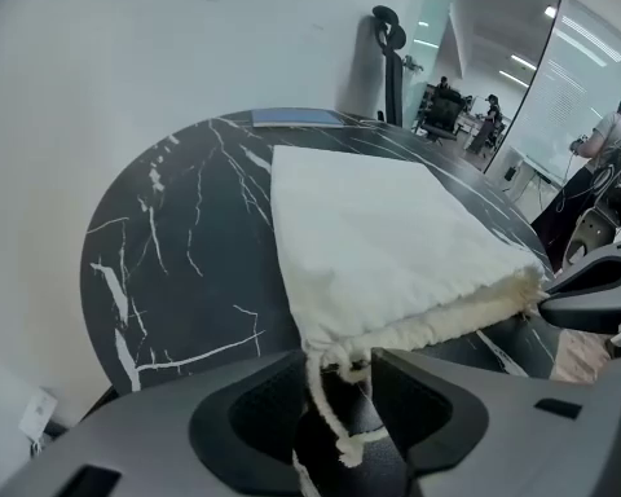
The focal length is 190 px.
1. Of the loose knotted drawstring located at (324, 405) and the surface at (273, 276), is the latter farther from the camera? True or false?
true
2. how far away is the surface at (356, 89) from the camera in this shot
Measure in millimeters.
822 millimeters
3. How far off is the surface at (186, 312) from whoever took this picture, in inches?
5.0 inches
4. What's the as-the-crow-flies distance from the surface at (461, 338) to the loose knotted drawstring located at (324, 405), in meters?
0.118 meters
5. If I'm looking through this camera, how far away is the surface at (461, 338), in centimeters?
11.9 centimeters
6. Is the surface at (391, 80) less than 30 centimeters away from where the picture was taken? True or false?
false
